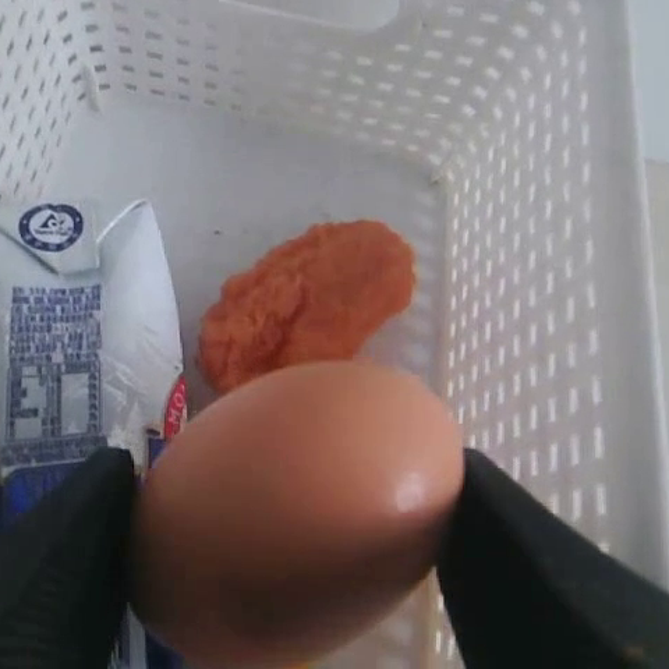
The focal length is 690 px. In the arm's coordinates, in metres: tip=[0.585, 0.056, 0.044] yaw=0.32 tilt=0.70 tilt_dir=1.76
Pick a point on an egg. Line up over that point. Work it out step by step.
Egg: at (300, 510)
Where the gripper would land: (292, 499)
Offset right in the image: about -0.003 m
Offset up in the image: about -0.003 m
Image right, in the arm's axes = (cos(yaw), sin(yaw)) = (cos(0.32), sin(0.32)) = (0.949, 0.315)
Image up, in the arm's axes = (-sin(yaw), cos(yaw)) = (-0.315, 0.949)
Move = offset right * image right + offset up * image up = -0.003 * (0.949, 0.315) + (-0.003) * (-0.315, 0.949) = (-0.002, -0.004) m
New position = tip + move = (0.585, 0.056) + (-0.002, -0.004) = (0.583, 0.052) m
Distance to move = sqrt((-0.002)^2 + (-0.004)^2) = 0.004 m
Lined up to begin with (within 0.02 m)? 0.004 < 0.02, so yes
